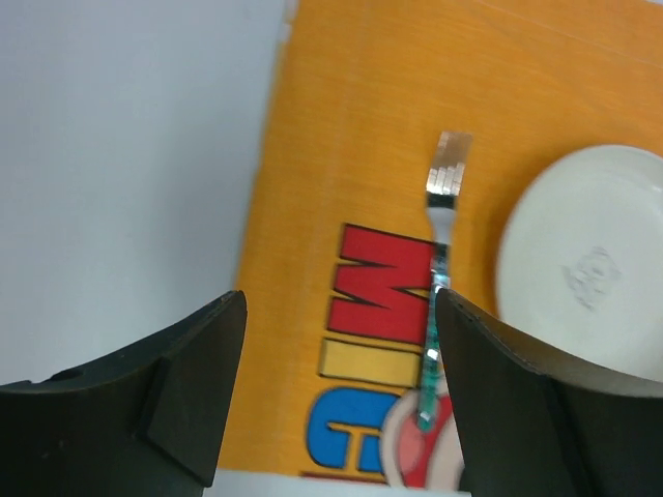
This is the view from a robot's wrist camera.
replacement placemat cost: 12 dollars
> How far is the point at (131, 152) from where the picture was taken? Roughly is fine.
approx. 10 inches
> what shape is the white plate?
round
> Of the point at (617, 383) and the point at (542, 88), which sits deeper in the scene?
the point at (542, 88)
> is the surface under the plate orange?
yes, it's orange
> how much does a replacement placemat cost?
12 dollars
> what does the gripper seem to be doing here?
it looks like it's setting or clearing a table, with the gripper near the cutlery.
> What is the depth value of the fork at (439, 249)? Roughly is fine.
approx. 12 inches
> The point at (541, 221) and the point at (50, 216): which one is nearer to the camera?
the point at (50, 216)
